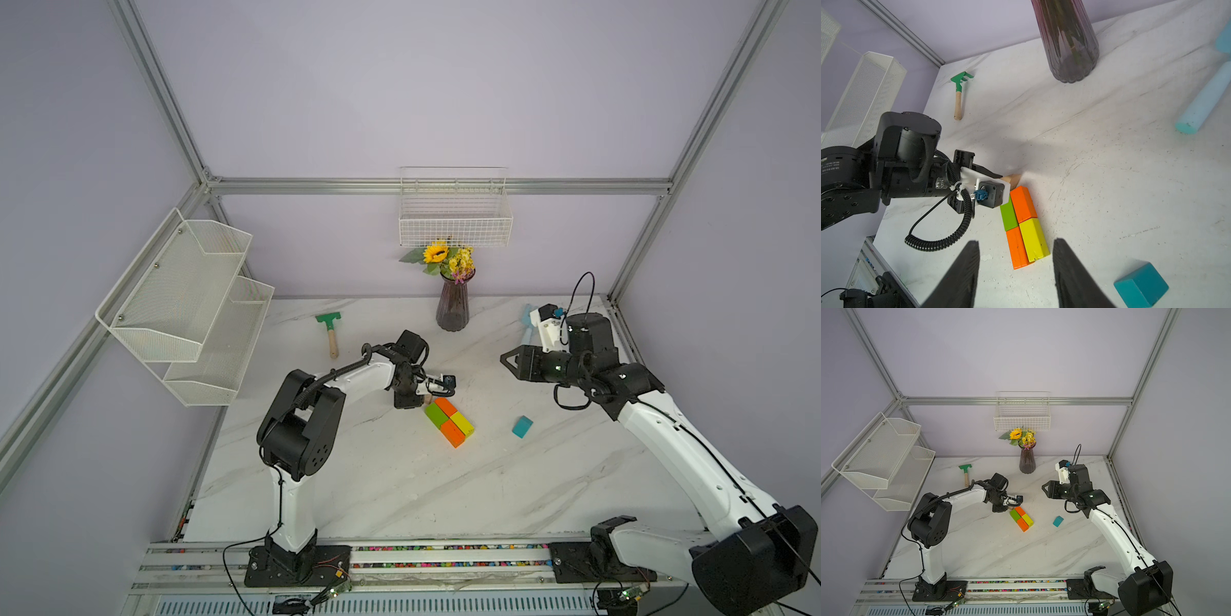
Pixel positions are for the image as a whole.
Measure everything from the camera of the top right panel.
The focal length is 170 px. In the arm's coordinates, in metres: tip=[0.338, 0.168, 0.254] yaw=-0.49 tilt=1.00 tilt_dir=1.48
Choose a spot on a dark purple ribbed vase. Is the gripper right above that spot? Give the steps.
Dark purple ribbed vase: pixel (1069, 40)
Spot straight below the gripper: (1089, 240)
Error right in the picture ≈ 0.032 m, after correcting for the viewing angle (in raw pixels, the point is left of the landing spot)
Error up in the picture ≈ 0.298 m
Picture right, in the arm's axes = (cos(yaw), sin(yaw)) = (cos(-0.49), sin(-0.49)) = (0.882, -0.471)
Picture up, in the arm's axes = (-sin(yaw), cos(yaw)) = (0.471, 0.882)
Move = error right · picture right + error up · picture up = 0.032 · (0.882, -0.471) + 0.298 · (0.471, 0.882) = (0.169, 0.248) m
Target = tip + move = (0.338, 0.168) + (0.169, 0.248) = (0.507, 0.416) m
Length of the move = √(0.169² + 0.248²) = 0.300 m
Lined up (within 0.02 m)? 0.300 ≥ 0.02, so no
